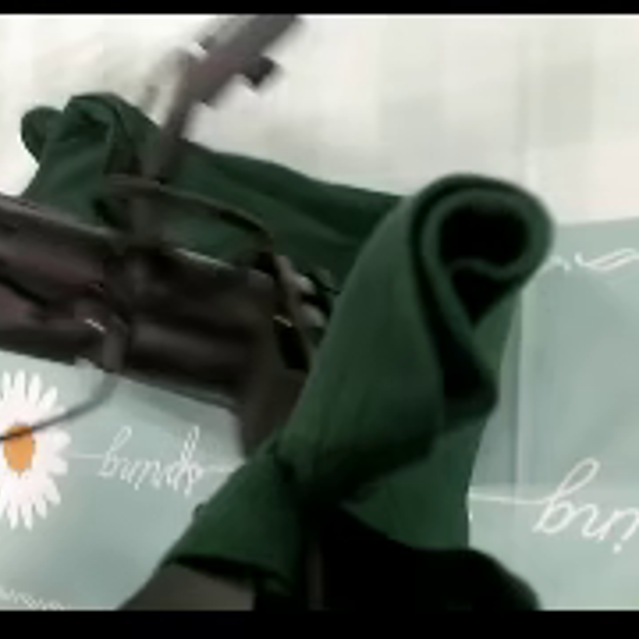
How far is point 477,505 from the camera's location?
413 mm

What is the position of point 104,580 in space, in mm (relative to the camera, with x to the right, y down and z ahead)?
(-151, 183, 558)

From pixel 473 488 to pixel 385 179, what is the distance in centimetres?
17.5

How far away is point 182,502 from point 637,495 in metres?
0.279

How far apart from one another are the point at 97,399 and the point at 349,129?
0.263 meters

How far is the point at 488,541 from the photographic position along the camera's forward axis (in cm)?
40.9

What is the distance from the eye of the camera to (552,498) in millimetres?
393

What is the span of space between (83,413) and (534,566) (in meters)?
0.338

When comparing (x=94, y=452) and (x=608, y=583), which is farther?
(x=94, y=452)

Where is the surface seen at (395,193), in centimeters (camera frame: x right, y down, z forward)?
(4.2, -6.9, 45.5)

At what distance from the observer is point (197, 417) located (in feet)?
1.710

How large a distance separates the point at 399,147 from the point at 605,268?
132 millimetres

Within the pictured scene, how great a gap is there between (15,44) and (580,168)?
0.486 meters

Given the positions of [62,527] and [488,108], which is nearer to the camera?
[488,108]

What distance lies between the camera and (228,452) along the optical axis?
50.3cm

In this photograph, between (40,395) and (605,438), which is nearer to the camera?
(605,438)

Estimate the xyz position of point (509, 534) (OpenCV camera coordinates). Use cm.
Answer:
(9.4, 10.6, 40.3)

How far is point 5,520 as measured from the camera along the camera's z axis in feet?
2.046

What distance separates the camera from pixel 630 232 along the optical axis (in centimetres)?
38.5

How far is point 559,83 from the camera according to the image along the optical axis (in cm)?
41.0

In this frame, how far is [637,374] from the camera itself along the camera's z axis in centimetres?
37.7
